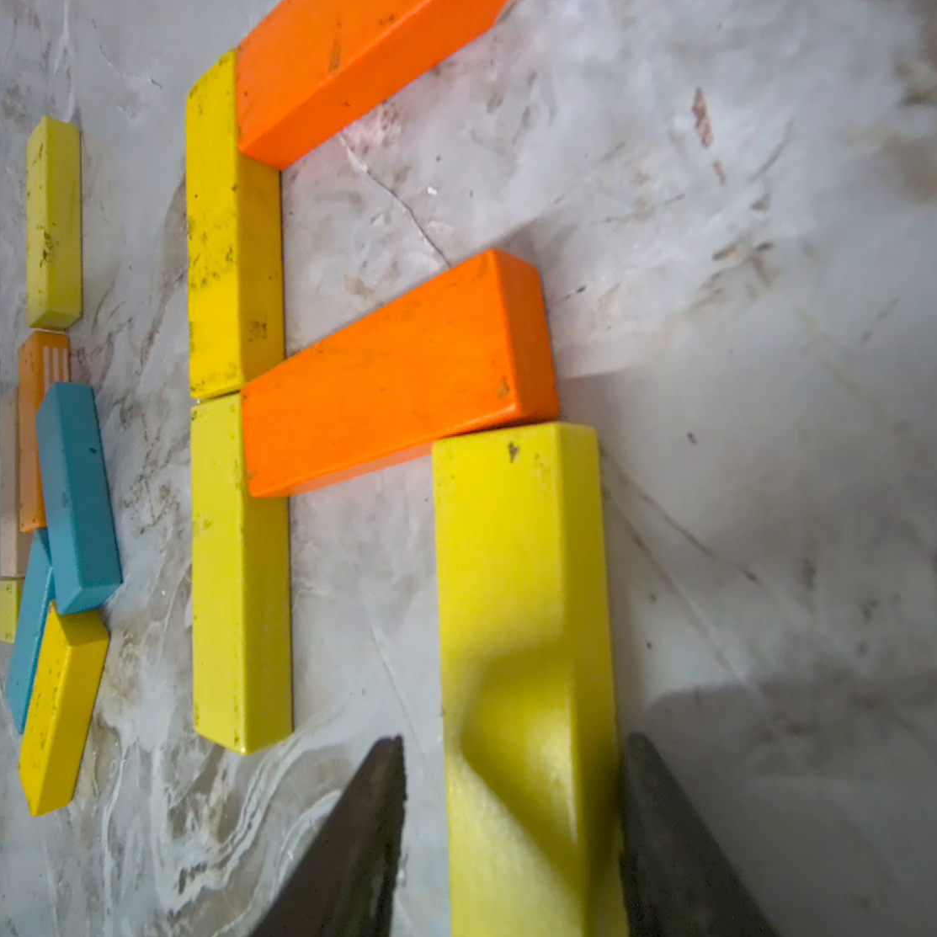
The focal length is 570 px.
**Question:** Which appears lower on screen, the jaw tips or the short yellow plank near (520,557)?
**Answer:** The jaw tips

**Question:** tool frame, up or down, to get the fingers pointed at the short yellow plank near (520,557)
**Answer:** Up

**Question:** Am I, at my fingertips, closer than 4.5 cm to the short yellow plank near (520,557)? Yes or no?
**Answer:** Yes

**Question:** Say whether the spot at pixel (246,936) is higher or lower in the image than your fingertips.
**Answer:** Lower

